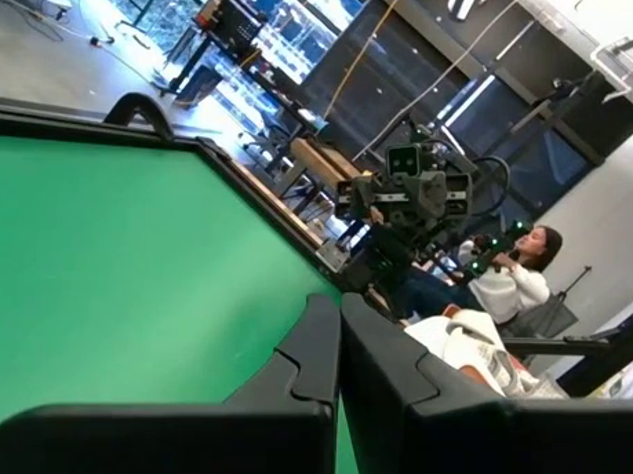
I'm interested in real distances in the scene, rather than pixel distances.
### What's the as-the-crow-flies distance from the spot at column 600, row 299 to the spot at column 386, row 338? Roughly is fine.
~4.0 m

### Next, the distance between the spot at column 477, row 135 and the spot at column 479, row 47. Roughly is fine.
About 0.6 m.

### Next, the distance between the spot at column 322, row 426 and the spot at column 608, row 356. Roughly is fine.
About 0.8 m.

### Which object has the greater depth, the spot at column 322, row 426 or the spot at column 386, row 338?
The spot at column 386, row 338 is further.

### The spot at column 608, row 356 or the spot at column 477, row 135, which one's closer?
The spot at column 608, row 356 sits closer.

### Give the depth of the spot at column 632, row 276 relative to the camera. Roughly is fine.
3.4 m, roughly.

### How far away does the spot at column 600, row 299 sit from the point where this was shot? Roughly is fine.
I'd say 3.5 m.

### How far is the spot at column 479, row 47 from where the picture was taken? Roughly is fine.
I'd estimate 3.4 m.

